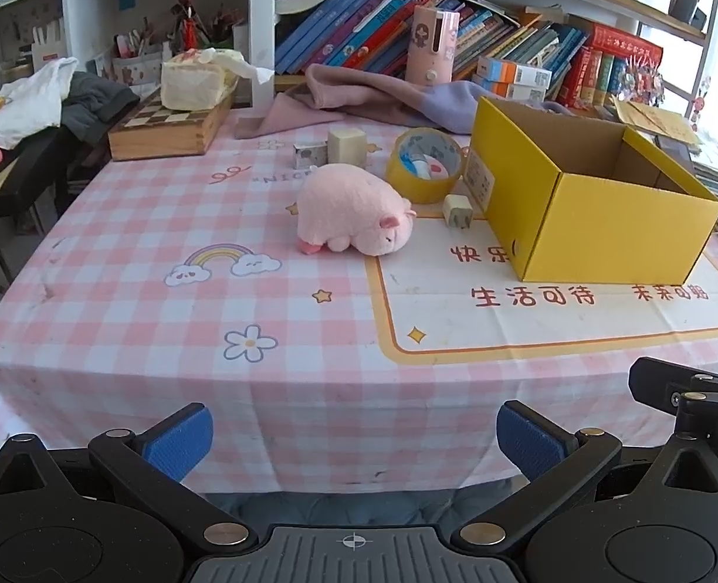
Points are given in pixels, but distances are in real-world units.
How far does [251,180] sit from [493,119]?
0.296 metres

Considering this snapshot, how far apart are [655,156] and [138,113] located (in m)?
0.750

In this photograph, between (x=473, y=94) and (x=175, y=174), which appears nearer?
(x=175, y=174)

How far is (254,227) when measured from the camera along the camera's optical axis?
17.25 inches

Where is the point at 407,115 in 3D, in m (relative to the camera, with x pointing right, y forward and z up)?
(0.081, 0.690, 0.294)

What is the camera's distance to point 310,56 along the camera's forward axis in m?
0.759

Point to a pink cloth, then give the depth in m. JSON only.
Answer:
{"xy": [355, 98], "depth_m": 0.665}

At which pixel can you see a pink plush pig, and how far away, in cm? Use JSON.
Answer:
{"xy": [352, 212], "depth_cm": 37.7}

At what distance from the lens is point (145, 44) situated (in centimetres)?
77.3

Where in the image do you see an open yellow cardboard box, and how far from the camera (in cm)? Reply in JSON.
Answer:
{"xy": [590, 212], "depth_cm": 34.8}

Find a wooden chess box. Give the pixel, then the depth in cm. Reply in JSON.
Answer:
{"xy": [168, 127], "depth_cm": 53.7}

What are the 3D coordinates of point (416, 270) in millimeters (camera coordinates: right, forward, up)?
(53, 403, 20)

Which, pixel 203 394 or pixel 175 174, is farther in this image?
pixel 175 174

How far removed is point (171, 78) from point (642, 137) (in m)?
0.666

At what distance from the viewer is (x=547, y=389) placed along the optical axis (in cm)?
32.1

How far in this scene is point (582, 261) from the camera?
15.29 inches

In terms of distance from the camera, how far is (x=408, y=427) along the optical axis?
0.337 m

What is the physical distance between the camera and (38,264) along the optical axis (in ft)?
1.214

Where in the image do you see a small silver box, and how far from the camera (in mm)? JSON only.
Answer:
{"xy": [310, 155], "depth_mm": 538}

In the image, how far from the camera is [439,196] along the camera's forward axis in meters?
0.493

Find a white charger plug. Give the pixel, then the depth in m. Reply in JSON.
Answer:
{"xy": [458, 212], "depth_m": 0.454}

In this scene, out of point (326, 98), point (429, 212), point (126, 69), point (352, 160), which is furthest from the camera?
point (126, 69)

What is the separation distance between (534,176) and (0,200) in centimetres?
69.4
